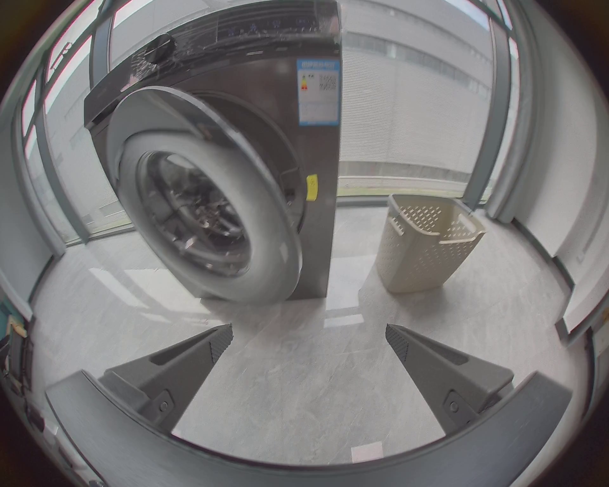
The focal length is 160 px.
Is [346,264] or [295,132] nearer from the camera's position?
[295,132]

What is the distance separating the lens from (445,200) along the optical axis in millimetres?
592

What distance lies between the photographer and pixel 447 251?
0.460 metres

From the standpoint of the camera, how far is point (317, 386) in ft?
1.365

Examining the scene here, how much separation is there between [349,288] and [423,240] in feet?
1.211

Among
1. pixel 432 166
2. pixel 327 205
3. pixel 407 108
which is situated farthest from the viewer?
pixel 432 166

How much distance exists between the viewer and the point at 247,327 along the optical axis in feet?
1.873

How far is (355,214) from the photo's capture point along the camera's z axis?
3.618 feet

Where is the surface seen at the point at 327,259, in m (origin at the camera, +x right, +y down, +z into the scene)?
(0.065, 0.049, 0.476)

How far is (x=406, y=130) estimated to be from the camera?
2.809ft

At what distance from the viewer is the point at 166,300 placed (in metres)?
0.641

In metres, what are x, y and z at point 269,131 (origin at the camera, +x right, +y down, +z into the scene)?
(-0.061, -0.192, 0.248)

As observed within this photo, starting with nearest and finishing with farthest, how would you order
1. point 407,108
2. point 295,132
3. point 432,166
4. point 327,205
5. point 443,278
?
point 295,132, point 327,205, point 443,278, point 407,108, point 432,166

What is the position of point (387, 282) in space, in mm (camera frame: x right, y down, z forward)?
(350, 170, 644)

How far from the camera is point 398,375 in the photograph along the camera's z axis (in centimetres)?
40.8

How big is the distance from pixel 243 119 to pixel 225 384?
73.3 centimetres

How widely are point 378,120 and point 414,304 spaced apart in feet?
3.446

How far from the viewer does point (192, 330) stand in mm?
547

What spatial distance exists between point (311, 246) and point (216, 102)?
37.8 centimetres

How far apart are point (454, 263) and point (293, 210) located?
0.664 metres

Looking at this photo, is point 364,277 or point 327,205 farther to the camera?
point 364,277

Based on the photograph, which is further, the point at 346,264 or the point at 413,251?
the point at 346,264

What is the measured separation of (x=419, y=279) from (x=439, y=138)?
1.088 meters
